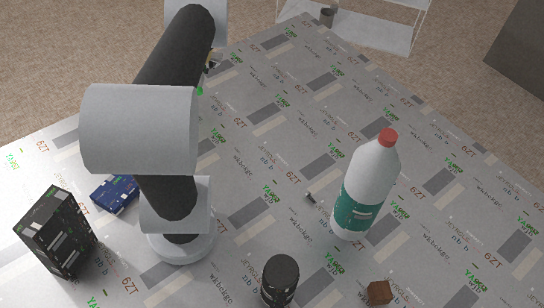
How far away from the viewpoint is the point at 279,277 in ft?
2.450

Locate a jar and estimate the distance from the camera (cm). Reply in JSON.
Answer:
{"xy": [279, 281], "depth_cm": 74.3}

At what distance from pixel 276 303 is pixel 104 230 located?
39.1 centimetres

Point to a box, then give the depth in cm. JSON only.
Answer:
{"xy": [57, 232], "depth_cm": 75.1}

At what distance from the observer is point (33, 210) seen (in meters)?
0.722

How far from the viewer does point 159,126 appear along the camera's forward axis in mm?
477

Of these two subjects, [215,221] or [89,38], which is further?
[89,38]

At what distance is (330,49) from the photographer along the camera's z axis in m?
1.311

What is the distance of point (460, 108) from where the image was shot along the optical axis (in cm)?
210.3

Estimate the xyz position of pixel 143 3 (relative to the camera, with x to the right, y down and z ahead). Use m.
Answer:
(-0.720, -0.844, 2.419)

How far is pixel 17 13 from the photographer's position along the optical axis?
7.515ft

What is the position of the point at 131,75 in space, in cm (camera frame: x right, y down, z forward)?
(-67.3, -37.5, 207.5)

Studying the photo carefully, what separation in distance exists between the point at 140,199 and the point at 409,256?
565mm

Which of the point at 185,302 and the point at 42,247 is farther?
the point at 185,302

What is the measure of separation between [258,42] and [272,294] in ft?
2.607

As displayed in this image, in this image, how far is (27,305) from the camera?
812mm

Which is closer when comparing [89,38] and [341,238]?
[341,238]

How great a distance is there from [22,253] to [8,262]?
0.028m

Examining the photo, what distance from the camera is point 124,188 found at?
94.2cm

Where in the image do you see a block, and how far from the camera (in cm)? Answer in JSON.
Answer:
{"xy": [379, 292], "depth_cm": 83.5}
